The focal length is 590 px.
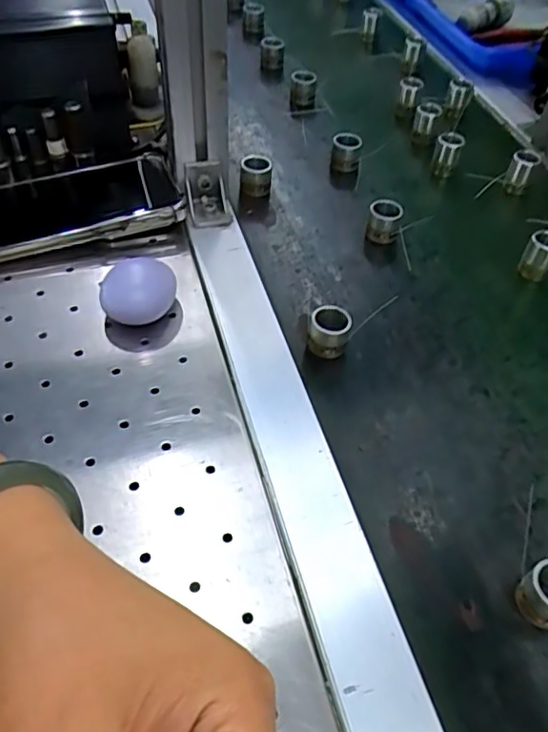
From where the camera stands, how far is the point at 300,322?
39.8 cm

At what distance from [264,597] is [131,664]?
0.128m

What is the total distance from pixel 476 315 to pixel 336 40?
1.442 feet

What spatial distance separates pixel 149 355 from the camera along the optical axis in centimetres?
36.5

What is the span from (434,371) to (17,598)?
278mm

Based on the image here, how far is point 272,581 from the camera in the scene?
270 millimetres

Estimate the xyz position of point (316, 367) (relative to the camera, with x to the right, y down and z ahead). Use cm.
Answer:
(2.7, 0.1, 37.3)

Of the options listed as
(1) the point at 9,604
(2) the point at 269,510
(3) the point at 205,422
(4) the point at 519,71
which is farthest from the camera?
(4) the point at 519,71

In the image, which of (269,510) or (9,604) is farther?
(269,510)

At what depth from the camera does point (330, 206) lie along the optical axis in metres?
0.491

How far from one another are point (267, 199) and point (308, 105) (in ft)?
0.510

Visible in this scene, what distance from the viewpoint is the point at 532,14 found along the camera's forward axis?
0.712 m

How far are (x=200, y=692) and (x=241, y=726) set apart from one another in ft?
0.042

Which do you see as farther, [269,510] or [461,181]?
[461,181]

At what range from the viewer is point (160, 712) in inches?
5.49

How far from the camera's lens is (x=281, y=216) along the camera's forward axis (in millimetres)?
467

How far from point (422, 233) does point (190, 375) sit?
0.740ft

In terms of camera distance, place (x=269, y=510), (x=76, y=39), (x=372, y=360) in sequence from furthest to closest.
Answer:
(x=76, y=39), (x=372, y=360), (x=269, y=510)

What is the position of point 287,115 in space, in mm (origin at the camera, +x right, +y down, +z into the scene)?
(13, -236, 568)

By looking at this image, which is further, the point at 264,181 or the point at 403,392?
the point at 264,181

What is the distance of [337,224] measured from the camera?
470 mm

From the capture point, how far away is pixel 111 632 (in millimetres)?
151

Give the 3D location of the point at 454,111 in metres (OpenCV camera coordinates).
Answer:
(0.171, -0.242, 0.569)
